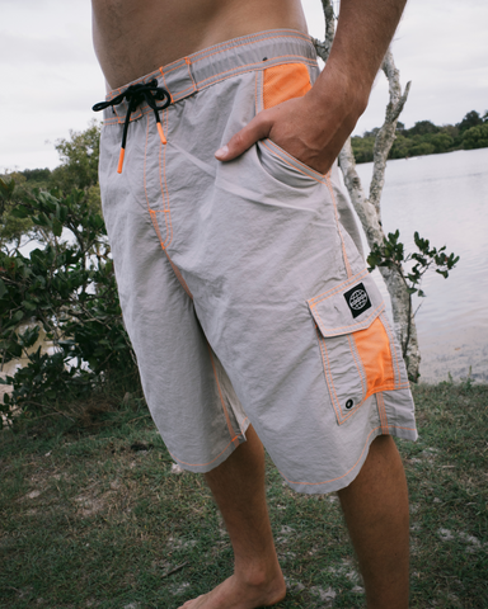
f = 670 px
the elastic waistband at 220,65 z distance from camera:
83 cm
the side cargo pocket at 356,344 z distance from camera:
82 cm
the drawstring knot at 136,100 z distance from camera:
89 cm
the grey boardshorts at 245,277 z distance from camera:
81 cm
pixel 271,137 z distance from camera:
78 cm
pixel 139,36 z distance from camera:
87 cm
